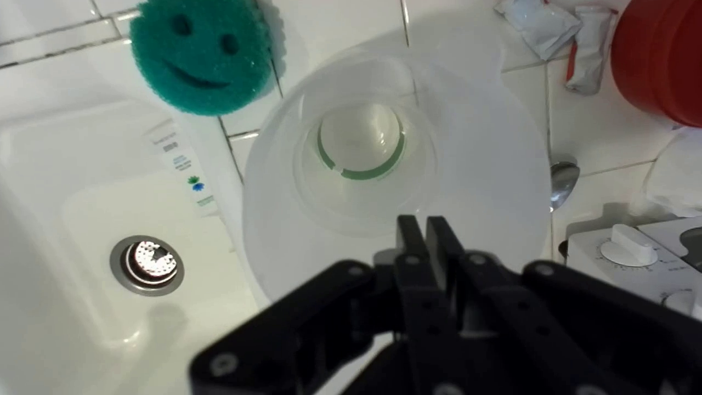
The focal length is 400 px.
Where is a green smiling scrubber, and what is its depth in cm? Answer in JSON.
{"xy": [201, 40], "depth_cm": 28.4}
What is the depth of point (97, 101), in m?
0.35
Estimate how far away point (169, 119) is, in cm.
49.9
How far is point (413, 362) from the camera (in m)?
0.08
